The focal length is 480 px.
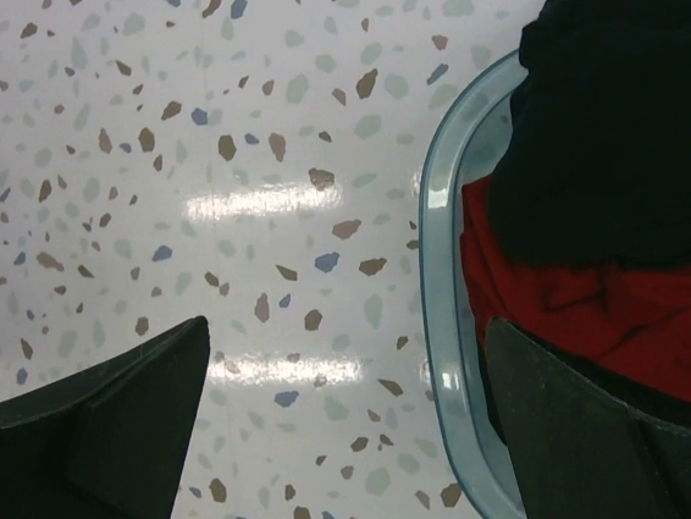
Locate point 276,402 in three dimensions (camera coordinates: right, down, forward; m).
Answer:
(-0.050, 0.103, 0.344)

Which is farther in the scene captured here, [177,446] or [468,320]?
[468,320]

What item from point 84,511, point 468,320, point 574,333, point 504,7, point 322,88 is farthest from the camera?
point 322,88

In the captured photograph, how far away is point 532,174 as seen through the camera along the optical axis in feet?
0.591

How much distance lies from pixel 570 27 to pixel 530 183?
0.189ft

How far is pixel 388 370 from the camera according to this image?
318mm

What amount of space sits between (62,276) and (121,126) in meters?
0.136

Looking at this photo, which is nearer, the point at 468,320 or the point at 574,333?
the point at 574,333

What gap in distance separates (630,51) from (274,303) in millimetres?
257

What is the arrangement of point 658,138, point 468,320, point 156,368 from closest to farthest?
1. point 156,368
2. point 658,138
3. point 468,320

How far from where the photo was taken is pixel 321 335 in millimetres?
332

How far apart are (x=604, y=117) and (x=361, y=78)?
189mm

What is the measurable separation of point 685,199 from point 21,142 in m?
0.473

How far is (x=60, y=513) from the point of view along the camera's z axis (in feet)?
0.238

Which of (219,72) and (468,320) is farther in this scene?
(219,72)

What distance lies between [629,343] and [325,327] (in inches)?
7.32

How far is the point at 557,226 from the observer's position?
0.614 ft

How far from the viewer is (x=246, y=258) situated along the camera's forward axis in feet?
1.145

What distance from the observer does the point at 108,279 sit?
38.7 cm

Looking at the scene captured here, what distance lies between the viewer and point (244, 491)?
354 mm

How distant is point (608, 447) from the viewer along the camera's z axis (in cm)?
7.7

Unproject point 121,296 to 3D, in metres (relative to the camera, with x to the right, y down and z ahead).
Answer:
(-0.180, 0.029, 0.384)

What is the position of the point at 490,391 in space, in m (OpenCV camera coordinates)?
(0.074, 0.067, 0.242)
